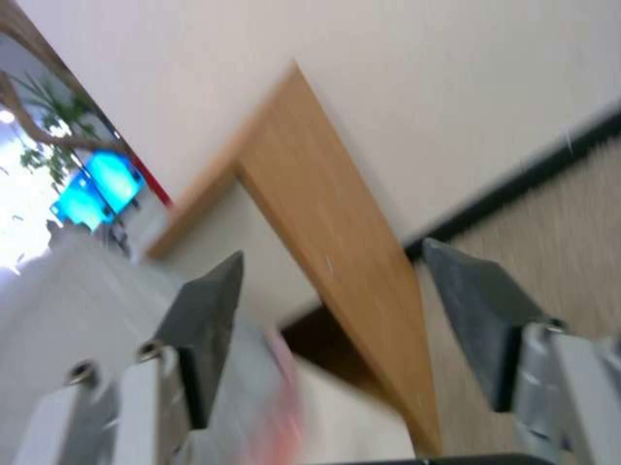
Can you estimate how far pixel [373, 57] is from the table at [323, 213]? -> A string stretched from the table at [323, 213] to pixel [373, 57] would measure 298 mm.
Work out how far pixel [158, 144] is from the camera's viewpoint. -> In camera coordinates, pixel [158, 144] has a depth of 731 mm.
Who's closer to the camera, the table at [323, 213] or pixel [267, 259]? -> Of the table at [323, 213] and pixel [267, 259], the one in front from the camera's view is pixel [267, 259].
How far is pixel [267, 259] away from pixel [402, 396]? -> The straight-line distance between pixel [267, 259] and pixel [402, 396] is 238 mm.
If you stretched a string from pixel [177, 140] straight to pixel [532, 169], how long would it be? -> Going straight from pixel [177, 140] to pixel [532, 169] covers 766 mm.
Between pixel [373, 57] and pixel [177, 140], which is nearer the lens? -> Between pixel [177, 140] and pixel [373, 57], the one closer to the camera is pixel [373, 57].
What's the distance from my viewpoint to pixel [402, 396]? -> The distance from the camera to pixel [402, 396] is 435 mm.
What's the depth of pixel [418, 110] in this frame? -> Measured from the camera, pixel [418, 110] is 628 mm away.
